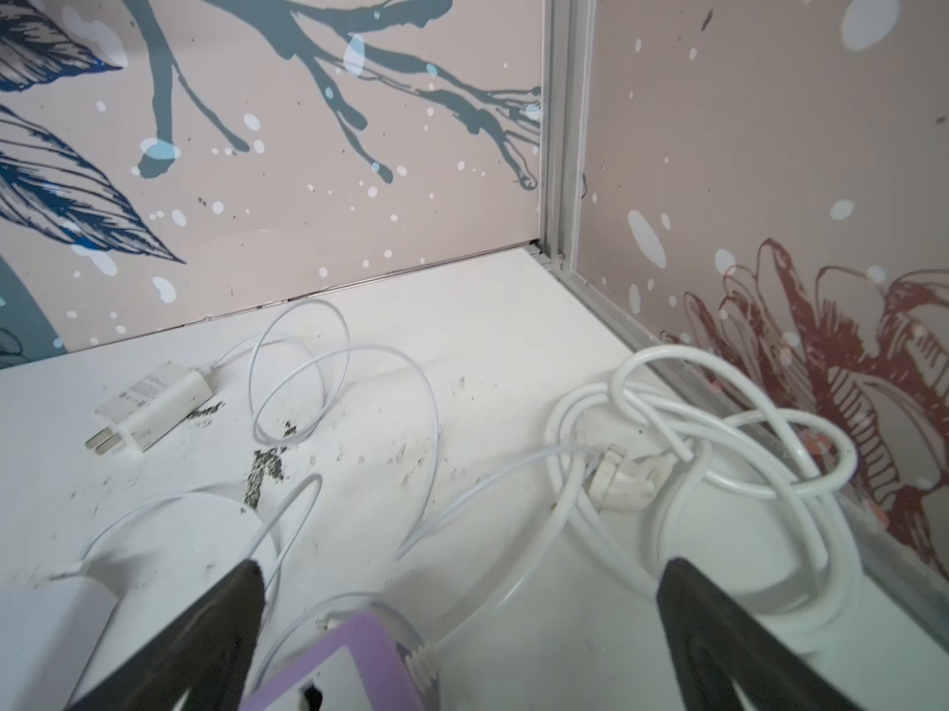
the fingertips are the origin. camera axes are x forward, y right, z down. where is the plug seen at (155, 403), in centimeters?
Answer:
(19.1, -22.0, -1.4)
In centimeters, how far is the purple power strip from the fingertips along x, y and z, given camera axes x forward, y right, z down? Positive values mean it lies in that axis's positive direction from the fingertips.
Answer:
(5.1, -2.8, 6.1)
